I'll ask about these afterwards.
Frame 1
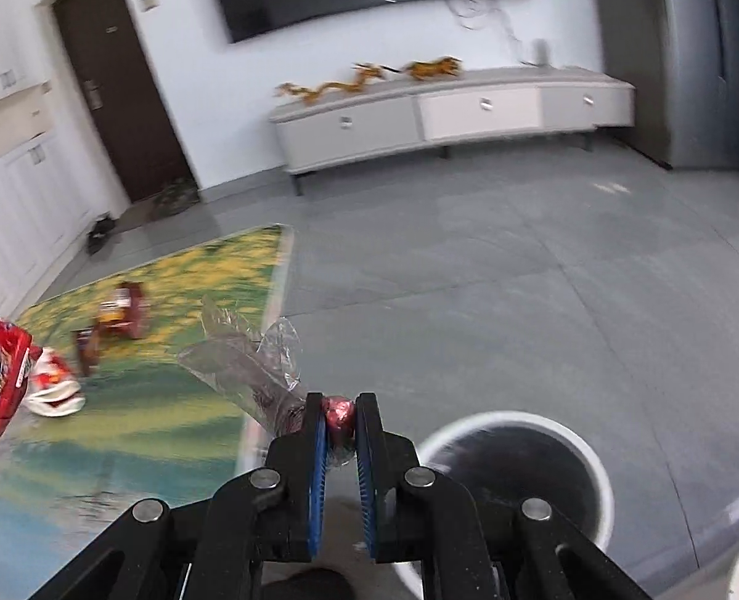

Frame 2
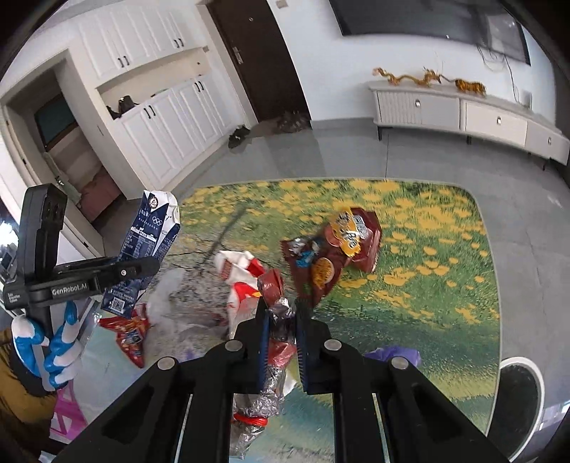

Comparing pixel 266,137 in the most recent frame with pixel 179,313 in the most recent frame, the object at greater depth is pixel 266,137 in the most recent frame.
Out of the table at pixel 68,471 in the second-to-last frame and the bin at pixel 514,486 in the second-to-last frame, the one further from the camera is the bin.
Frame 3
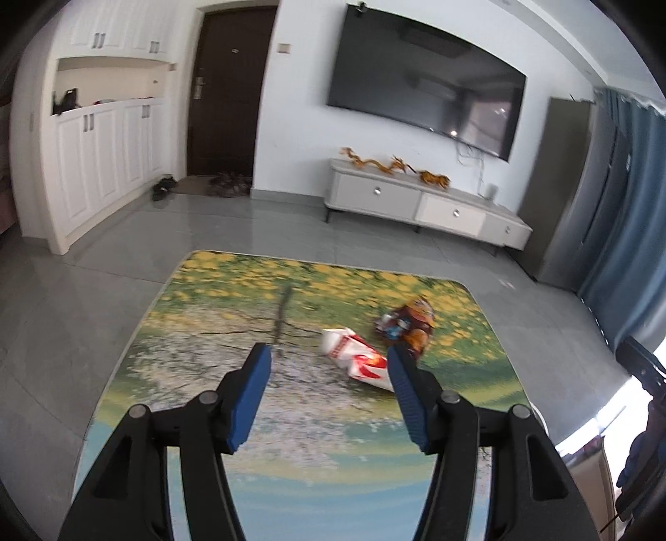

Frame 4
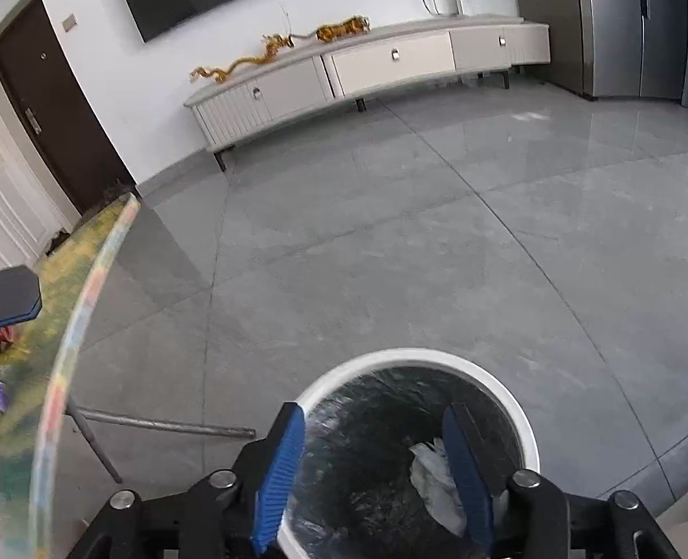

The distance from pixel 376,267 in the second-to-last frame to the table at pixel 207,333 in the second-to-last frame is 120.0 centimeters.
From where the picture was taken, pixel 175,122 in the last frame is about 166.1 centimeters away.
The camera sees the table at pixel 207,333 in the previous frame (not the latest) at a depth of 31.8 centimeters.
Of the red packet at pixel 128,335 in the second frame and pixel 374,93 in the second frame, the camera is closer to the red packet at pixel 128,335 in the second frame.
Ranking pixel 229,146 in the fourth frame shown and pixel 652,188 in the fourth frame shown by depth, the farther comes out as pixel 229,146 in the fourth frame shown.
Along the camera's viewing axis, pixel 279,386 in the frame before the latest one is 27.7 centimeters out.
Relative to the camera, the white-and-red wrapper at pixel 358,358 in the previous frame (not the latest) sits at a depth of 30.3 centimeters.
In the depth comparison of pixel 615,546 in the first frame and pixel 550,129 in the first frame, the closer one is pixel 615,546 in the first frame.
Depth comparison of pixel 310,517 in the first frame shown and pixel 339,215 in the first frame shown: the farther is pixel 339,215 in the first frame shown.
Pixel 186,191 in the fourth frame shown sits 162.5 centimeters from the camera.
